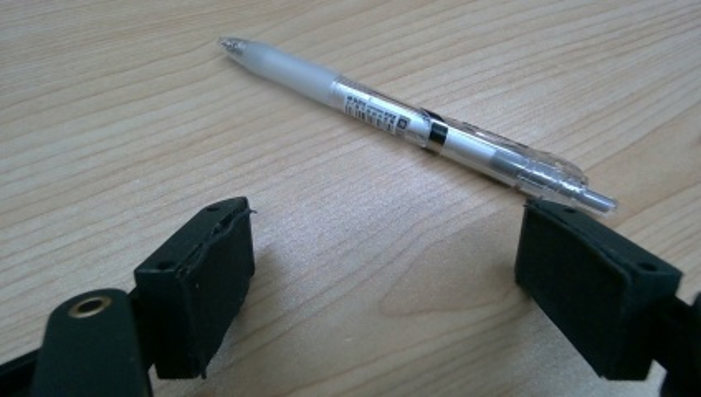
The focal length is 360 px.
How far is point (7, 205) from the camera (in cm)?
11.5
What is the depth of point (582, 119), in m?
0.133
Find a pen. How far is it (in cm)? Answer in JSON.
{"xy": [531, 169], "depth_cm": 11.1}
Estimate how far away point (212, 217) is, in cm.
7.9
